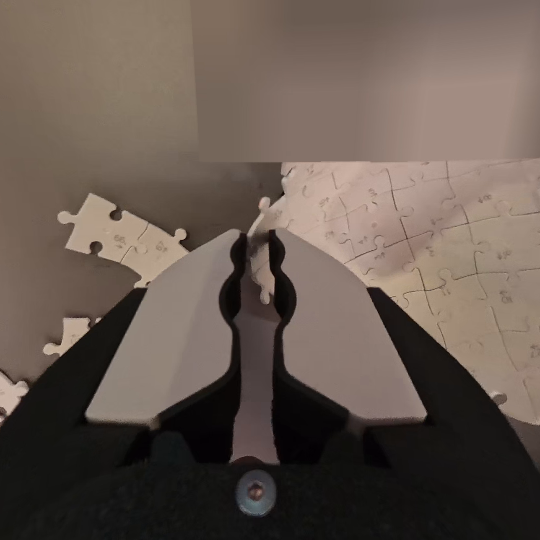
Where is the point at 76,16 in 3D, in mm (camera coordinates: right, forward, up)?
(-82, 136, 106)

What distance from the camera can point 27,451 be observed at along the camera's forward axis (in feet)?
0.189

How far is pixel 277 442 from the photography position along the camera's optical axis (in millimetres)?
208

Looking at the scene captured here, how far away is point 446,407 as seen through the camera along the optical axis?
0.218 ft

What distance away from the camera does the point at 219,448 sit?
0.196m

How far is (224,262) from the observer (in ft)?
0.344

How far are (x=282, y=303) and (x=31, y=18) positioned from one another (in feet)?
0.514

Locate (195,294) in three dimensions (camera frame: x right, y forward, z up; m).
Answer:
(-0.021, 0.092, -0.007)

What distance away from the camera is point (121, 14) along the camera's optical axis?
13.8 cm

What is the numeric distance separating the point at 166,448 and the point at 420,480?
42 millimetres

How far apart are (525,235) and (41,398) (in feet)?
0.532

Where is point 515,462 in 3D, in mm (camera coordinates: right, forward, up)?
(41, 59, -32)

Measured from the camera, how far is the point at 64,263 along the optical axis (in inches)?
6.37

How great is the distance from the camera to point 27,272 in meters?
0.160

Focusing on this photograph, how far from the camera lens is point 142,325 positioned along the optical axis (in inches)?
3.24
